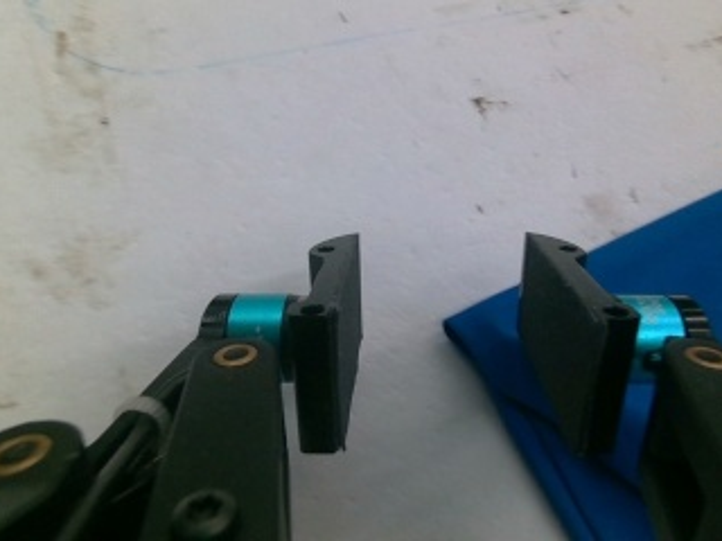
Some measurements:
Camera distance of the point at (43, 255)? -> approximately 0.118 metres
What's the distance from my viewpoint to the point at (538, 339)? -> approximately 0.093 metres
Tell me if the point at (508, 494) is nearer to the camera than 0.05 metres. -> no
